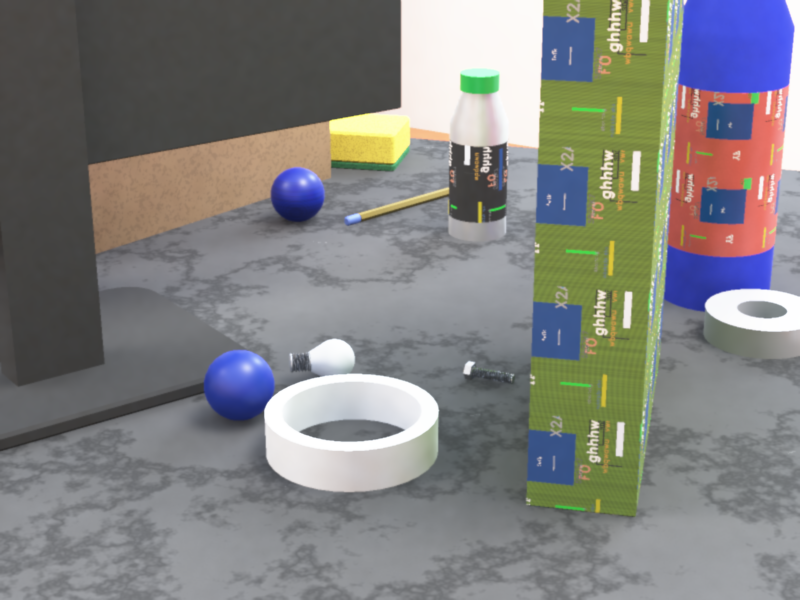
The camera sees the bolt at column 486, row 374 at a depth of 881 mm.
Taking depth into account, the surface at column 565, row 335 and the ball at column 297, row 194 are 473 mm apart.
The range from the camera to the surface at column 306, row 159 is 1250 mm.
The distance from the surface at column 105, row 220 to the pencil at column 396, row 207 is 235 mm.
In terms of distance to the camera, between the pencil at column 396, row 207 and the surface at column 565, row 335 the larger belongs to the pencil at column 396, row 207.
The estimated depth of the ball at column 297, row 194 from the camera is 1141 mm.
